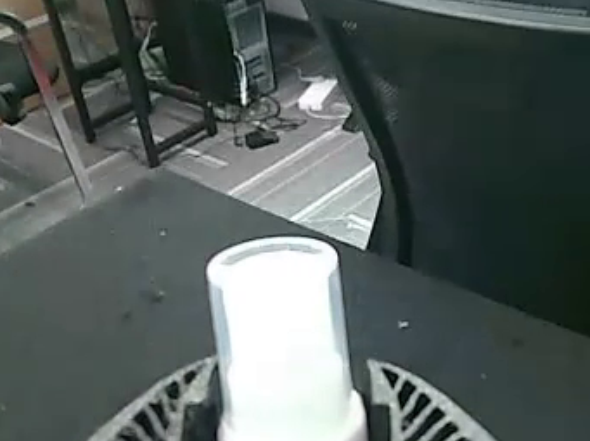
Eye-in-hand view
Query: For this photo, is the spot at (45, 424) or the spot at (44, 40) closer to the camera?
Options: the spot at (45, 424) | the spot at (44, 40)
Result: the spot at (45, 424)
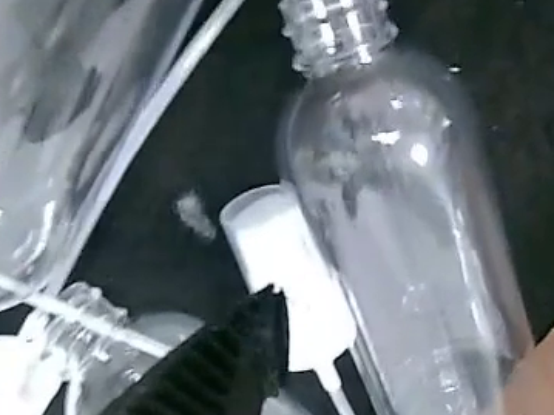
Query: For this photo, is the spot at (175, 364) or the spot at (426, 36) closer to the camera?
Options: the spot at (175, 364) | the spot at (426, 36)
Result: the spot at (175, 364)
